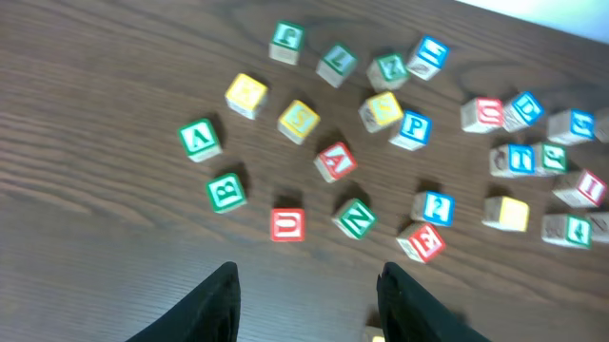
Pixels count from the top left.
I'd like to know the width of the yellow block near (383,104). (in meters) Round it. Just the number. 0.03
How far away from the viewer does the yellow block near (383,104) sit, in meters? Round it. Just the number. 0.33
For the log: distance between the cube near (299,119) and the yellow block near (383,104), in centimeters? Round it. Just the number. 9
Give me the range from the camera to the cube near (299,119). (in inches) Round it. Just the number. 12
